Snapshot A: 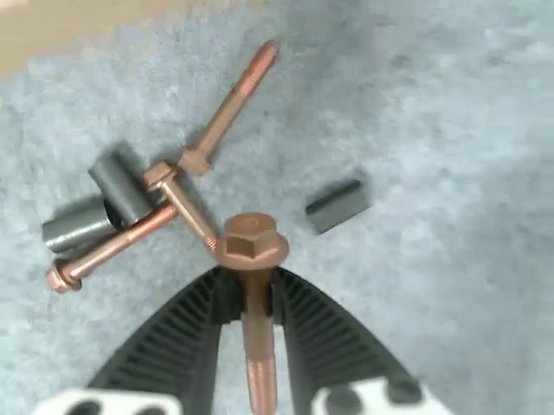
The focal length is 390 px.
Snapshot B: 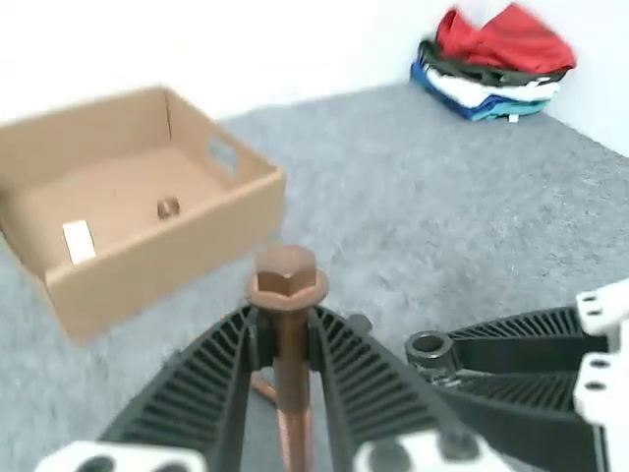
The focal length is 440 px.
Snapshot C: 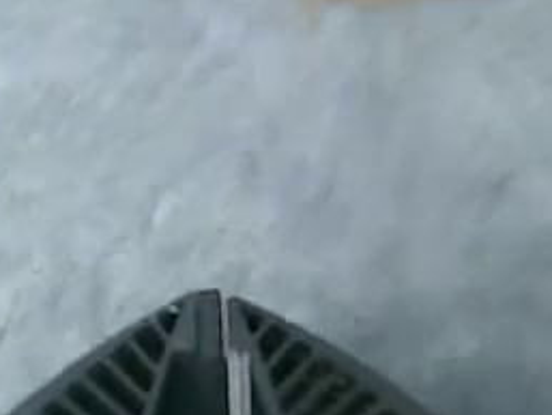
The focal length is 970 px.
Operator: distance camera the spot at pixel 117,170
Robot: 8.8 inches
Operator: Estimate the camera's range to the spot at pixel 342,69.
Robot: 9.4 inches
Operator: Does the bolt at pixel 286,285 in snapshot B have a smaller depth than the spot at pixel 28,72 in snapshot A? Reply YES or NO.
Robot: YES
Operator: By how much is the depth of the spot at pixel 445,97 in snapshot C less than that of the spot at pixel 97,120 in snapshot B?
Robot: 7.4 inches
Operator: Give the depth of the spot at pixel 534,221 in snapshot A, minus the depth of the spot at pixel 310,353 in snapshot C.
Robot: 5.3 inches
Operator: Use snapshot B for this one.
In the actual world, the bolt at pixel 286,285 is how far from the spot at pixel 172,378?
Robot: 1.3 inches
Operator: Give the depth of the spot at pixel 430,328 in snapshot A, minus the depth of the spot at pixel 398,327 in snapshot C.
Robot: 2.1 inches
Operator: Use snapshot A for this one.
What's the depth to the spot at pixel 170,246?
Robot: 8.7 inches
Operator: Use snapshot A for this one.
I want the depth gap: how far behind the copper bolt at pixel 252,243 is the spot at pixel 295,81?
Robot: 4.0 inches
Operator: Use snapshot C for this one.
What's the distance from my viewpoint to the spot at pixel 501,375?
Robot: 7.8 inches
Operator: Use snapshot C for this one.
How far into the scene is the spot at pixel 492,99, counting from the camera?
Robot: 9.2 inches
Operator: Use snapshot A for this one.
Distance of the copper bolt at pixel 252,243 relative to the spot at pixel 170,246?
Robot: 5.0 inches
